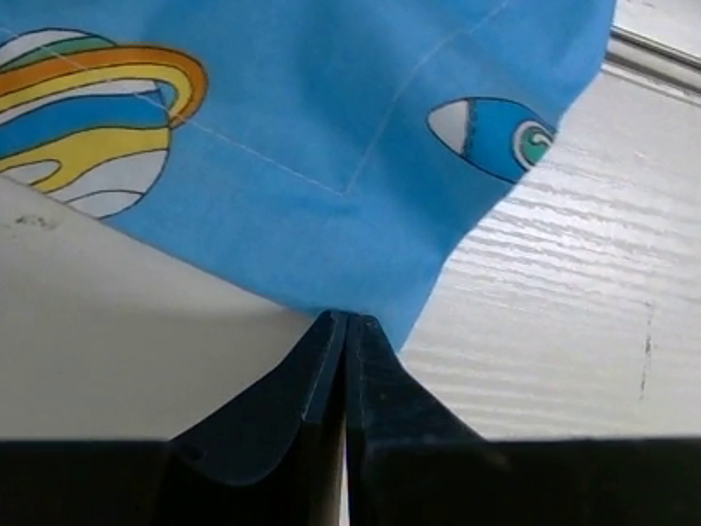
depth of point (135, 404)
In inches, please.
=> 5.7 inches
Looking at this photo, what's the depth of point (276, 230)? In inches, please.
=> 5.6 inches
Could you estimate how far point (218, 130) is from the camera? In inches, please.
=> 5.4 inches
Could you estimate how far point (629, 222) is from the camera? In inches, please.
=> 6.4 inches
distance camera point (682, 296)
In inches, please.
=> 6.6 inches
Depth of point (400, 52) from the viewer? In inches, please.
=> 5.4 inches
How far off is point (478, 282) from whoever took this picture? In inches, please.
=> 6.2 inches
